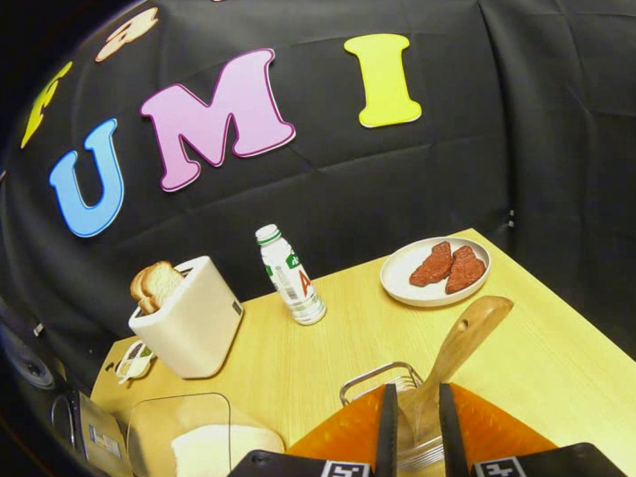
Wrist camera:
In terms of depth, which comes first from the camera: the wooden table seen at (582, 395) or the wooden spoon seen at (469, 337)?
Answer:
The wooden spoon
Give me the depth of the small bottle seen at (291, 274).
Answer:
Around 483 mm
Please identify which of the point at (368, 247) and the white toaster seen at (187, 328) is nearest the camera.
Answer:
The white toaster seen at (187, 328)
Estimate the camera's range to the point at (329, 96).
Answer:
Around 630 mm
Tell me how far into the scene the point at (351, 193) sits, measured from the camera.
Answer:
Around 720 mm
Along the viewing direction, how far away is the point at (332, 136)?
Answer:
Around 667 mm
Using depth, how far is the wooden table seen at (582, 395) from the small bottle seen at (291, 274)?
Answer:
Around 465 mm
